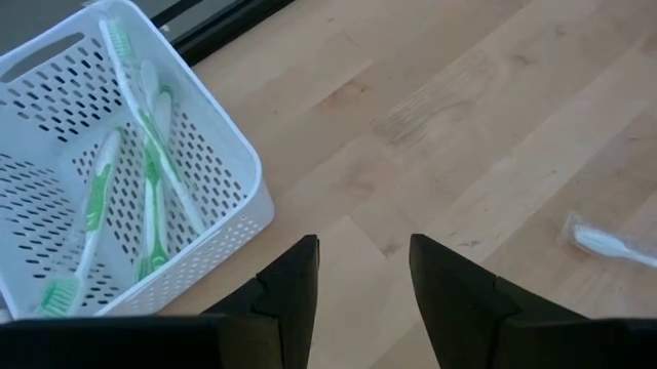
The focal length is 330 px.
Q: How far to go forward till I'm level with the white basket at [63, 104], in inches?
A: Looks like 6.7 in.
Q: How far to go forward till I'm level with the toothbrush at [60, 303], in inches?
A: Looks like 1.7 in.
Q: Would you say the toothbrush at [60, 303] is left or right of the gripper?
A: Should be left.
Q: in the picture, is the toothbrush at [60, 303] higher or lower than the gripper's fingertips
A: In the picture, the toothbrush at [60, 303] appears lower than the gripper's fingertips.
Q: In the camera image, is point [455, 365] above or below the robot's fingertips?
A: Point [455, 365] appears below the robot's fingertips in the camera image.
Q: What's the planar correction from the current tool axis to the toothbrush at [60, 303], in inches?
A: It's 5.9 in left and 2.3 in down in the gripper's frame.
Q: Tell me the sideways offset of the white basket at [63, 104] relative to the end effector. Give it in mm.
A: For the white basket at [63, 104]: 224 mm left.
